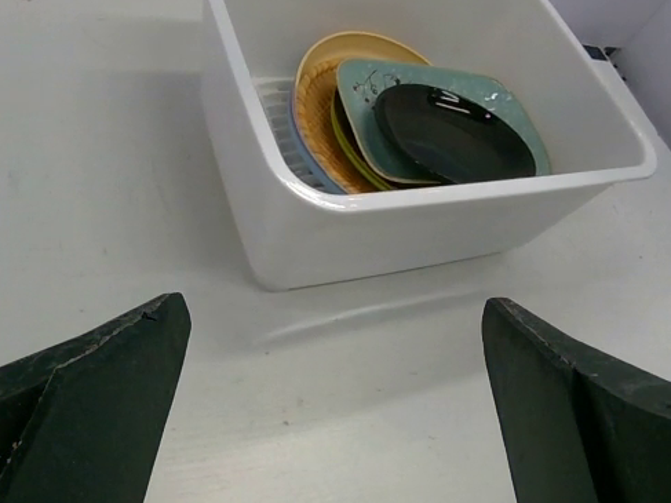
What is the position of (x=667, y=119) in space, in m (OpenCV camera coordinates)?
(0.534, -0.213, 0.845)

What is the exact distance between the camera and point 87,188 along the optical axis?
0.45 metres

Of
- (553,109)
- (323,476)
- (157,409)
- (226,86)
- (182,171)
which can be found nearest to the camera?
(157,409)

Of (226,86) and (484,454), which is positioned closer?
(226,86)

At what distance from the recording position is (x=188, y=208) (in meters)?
0.47

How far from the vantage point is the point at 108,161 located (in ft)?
1.53

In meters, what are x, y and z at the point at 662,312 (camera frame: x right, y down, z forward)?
(0.370, 0.069, 0.597)

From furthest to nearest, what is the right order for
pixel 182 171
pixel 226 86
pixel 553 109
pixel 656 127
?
pixel 656 127 > pixel 553 109 > pixel 182 171 > pixel 226 86

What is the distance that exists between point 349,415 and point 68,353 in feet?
1.13

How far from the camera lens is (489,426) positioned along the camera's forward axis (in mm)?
455

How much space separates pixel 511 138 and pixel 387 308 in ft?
0.64

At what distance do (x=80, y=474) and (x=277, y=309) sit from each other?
35.3cm

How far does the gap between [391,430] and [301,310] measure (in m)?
0.12

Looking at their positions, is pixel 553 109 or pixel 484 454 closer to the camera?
pixel 484 454

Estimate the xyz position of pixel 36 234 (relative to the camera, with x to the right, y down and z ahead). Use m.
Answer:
(-0.227, -0.013, 0.414)

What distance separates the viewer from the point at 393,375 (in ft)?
1.48

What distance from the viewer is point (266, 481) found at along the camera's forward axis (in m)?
0.38

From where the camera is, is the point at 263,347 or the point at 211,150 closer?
the point at 263,347

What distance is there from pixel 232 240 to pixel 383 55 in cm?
24.6

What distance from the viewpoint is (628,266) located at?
61.8cm

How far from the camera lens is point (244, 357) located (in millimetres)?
419

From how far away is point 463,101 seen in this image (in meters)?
0.51

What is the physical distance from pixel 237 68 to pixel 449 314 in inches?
11.51
